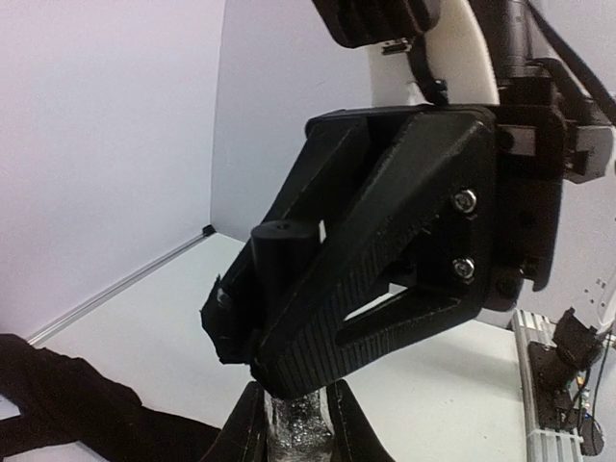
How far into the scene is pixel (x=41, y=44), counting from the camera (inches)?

around 12.1 in

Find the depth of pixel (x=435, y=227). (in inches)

around 3.4 in

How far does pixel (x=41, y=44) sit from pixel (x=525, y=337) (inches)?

around 37.1 in

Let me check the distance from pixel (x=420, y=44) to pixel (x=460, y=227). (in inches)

around 2.5 in

